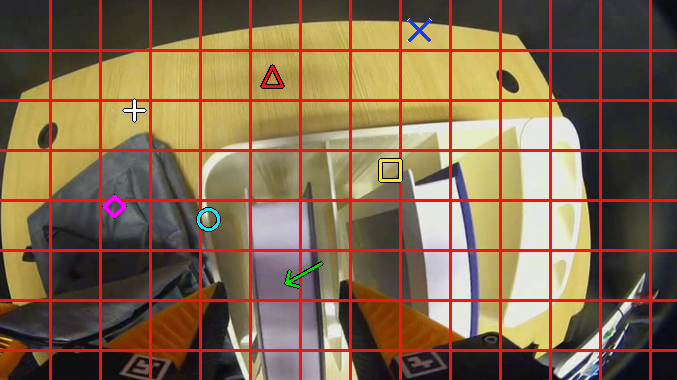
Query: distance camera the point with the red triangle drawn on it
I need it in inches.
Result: Approximately 15.7 inches.
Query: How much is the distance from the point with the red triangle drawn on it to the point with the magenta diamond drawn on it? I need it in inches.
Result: Best guess: 12.7 inches.
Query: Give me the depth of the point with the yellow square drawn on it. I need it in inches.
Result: About 11.7 inches.
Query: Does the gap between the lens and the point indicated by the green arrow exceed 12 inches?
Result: No.
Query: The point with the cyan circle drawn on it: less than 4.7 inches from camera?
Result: No.
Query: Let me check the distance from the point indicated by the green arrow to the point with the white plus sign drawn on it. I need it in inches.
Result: About 16.8 inches apart.
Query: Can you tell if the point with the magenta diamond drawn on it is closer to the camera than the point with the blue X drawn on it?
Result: Yes.
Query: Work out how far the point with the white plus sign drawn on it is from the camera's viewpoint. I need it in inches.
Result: Its depth is about 14.2 inches.
